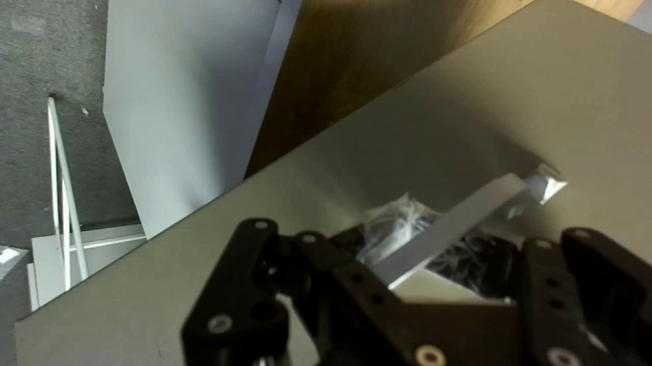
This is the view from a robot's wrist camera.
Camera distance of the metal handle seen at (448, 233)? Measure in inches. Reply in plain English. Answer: Relative to the camera, the metal handle seen at (448, 233) sits at a depth of 5.3in.
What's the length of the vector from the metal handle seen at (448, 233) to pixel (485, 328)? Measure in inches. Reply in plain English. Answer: A string stretched from the metal handle seen at (448, 233) to pixel (485, 328) would measure 2.0in.
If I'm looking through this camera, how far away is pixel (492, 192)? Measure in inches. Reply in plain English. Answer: Along the camera's viewing axis, pixel (492, 192) is 6.1in out.
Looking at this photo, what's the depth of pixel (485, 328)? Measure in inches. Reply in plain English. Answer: The distance from the camera to pixel (485, 328) comes out to 3.4in.
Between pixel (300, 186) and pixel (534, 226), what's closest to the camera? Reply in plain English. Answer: Looking at pixel (300, 186) and pixel (534, 226), what sits nearer the lens is pixel (534, 226).
